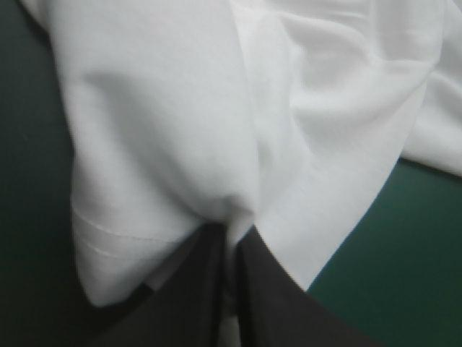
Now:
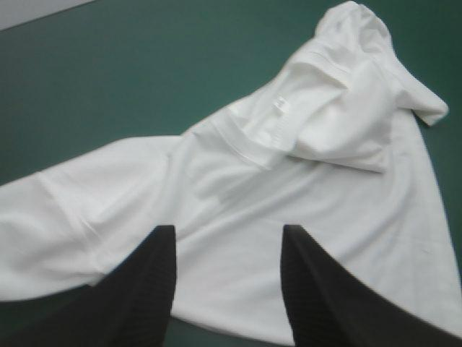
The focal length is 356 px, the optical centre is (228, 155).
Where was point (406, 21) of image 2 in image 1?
out of view
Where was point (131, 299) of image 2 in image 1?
on the gripper
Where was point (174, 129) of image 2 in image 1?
out of view
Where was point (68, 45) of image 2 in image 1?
out of view
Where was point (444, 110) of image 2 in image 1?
out of view
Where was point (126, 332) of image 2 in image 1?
on the gripper
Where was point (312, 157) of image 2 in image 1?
out of view
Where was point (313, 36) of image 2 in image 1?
out of view
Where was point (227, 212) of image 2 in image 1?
out of view
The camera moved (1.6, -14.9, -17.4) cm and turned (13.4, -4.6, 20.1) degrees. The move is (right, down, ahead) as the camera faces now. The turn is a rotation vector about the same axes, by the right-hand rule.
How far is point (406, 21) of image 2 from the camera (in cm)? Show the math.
Same point in image 1: out of view, so can't triangulate
Depth ≈ 56.5 cm
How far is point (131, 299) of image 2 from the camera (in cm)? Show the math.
Same point in image 1: it moves with the camera, so can't triangulate
Depth ≈ 7.4 cm
